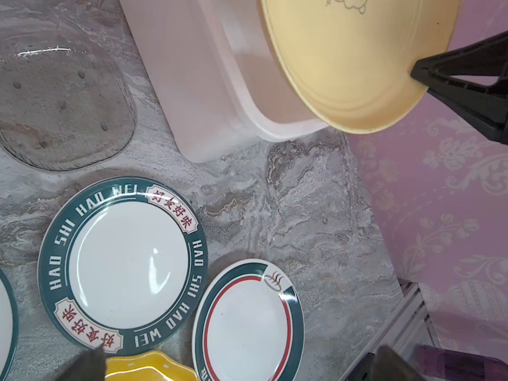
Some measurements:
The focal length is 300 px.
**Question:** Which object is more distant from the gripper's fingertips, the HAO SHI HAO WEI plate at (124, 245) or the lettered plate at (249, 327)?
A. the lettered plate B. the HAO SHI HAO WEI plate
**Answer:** A.

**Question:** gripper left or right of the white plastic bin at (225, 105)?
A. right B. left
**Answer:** A.

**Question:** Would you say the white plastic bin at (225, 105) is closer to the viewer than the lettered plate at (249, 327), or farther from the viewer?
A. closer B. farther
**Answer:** A.

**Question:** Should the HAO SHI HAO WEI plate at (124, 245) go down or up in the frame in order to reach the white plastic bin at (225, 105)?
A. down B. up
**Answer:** B.

